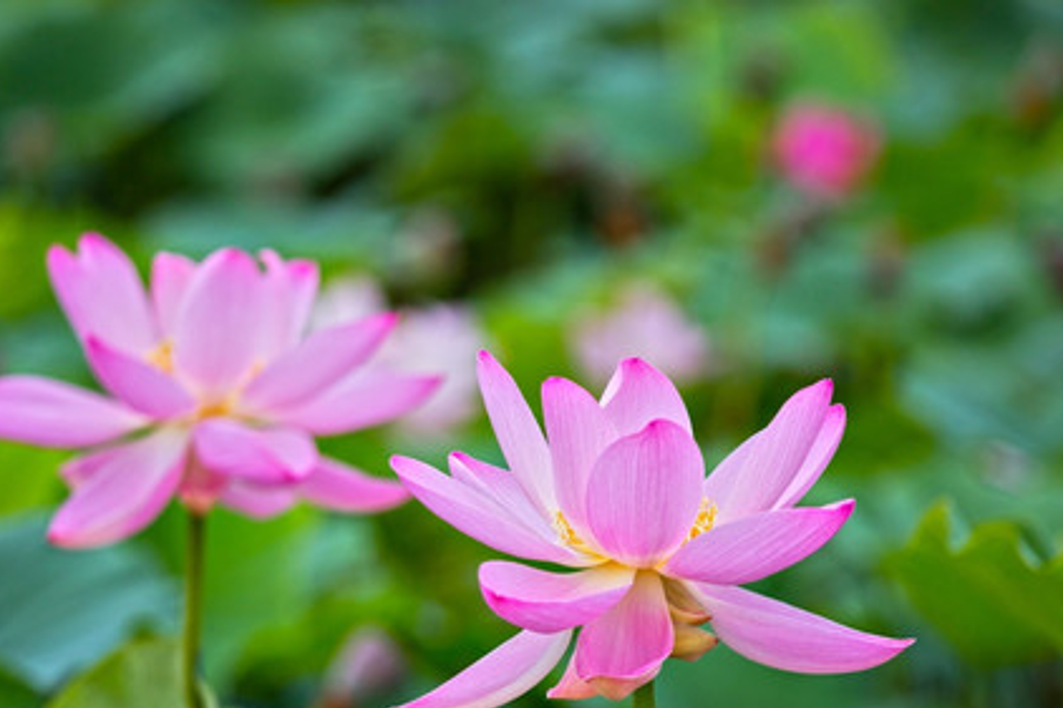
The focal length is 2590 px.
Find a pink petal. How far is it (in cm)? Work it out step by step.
Pixel: (792, 633)
Edge pixels: (699, 598), (885, 661)
Size in the image = sqrt((885 - 699)^2 + (661 - 598)^2) = 196 px
True size: about 7.6 cm
Depth = focal length * true size / size in the image = 2590 * 7.6 / 196 = 100.4 cm
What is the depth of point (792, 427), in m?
1.018
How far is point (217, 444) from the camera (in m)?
1.219
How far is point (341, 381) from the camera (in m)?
1.283
